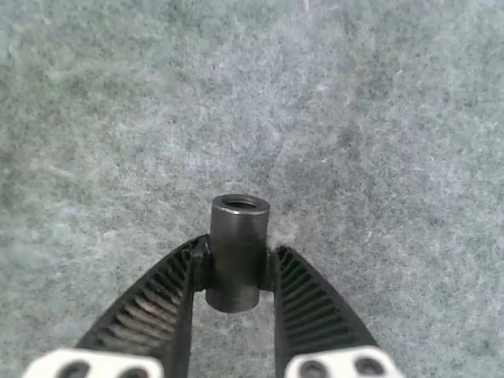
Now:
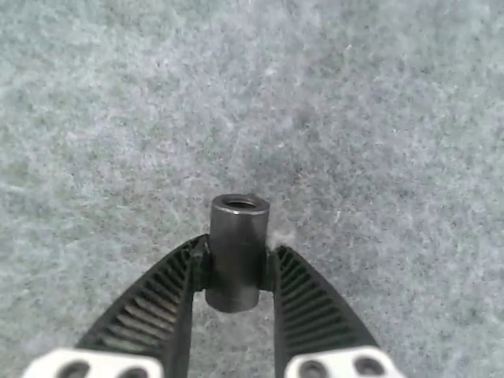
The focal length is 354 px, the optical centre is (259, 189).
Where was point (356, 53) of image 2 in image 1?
[405, 80]
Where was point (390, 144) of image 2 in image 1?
[427, 172]
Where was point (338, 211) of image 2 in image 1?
[369, 231]
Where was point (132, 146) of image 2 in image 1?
[179, 144]
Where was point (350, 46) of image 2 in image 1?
[401, 71]
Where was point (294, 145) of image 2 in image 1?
[334, 161]
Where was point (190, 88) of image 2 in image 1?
[241, 94]
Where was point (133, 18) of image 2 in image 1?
[195, 19]
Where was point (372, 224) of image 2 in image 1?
[401, 248]
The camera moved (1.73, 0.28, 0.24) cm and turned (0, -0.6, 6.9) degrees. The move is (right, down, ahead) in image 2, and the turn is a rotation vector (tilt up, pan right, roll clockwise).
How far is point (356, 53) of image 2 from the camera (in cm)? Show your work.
Match in image 1: (405, 80)
Lens distortion: small
With the camera's turn undone = (405, 80) rotated by (0, 0.6, -6.9) degrees = (395, 62)
Disparity in x = 395 - 356 = 39 px
Pixels from centre = 395 - 259 = 136 px
Depth = (focal length × move right - pixels from centre × move ahead) / disparity = (354 × 1.73 - 136 × 0.24) / 39 = (612.42 - 32.64) / 39 = 579.78 / 39 = 14.9 cm
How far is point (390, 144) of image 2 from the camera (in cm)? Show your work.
Match in image 1: (427, 172)
Lens distortion: small
With the camera's turn undone = (427, 172) rotated by (0, 0.6, -6.9) degrees = (428, 152)
Disparity in x = 428 - 390 = 38 px
Pixels from centre = 428 - 259 = 169 px
Depth = (focal length × move right - pixels from centre × move ahead) / disparity = (354 × 1.73 - 169 × 0.24) / 38 = (612.42 - 40.56) / 38 = 571.86 / 38 = 15.0 cm
